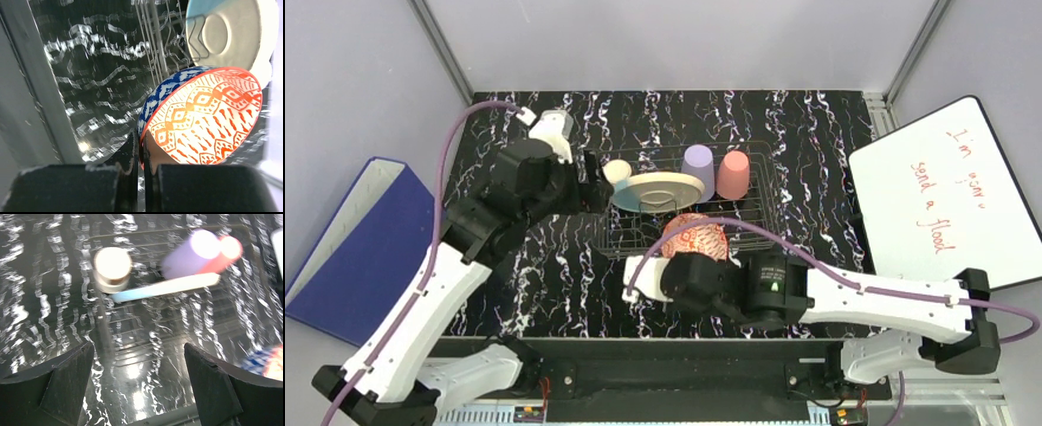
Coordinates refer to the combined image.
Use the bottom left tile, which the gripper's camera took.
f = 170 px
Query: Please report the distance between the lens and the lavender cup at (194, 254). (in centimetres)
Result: 33.6 centimetres.
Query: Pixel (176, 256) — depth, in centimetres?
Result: Around 39.1 centimetres.
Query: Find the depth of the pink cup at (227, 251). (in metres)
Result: 0.376 metres from the camera.
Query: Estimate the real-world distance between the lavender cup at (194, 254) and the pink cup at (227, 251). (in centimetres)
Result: Close to 9.6 centimetres.
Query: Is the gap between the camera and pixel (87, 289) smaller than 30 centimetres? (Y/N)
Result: N
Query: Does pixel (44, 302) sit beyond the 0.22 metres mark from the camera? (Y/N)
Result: Y
